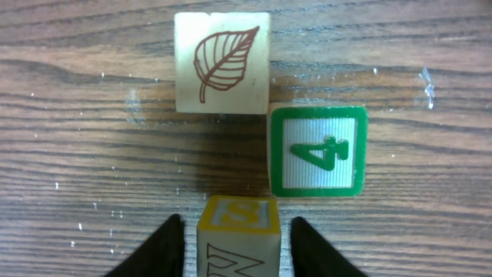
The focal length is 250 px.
[INFO] the green-sided cube sideways correction (centimetres; use signs: + is right): 2.4
